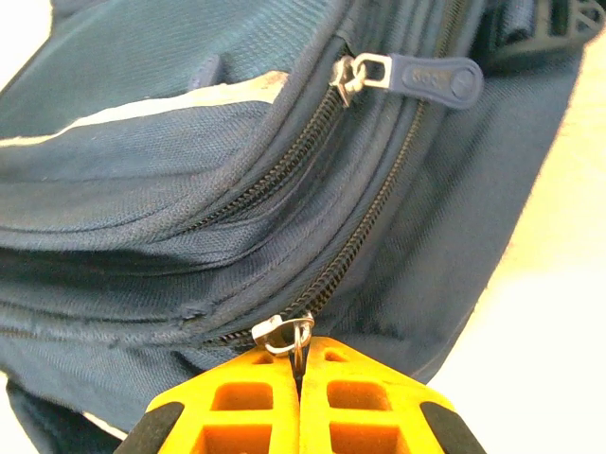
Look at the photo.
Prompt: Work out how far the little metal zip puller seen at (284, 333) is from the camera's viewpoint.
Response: 8.5cm

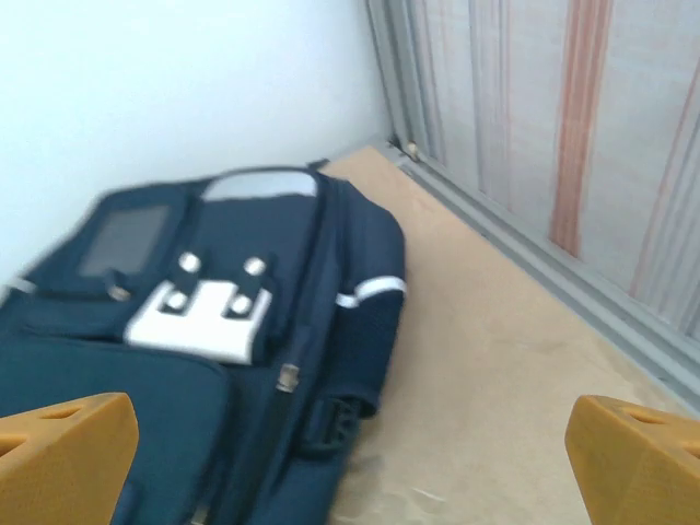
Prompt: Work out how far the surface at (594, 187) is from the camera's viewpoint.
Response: 32.1cm

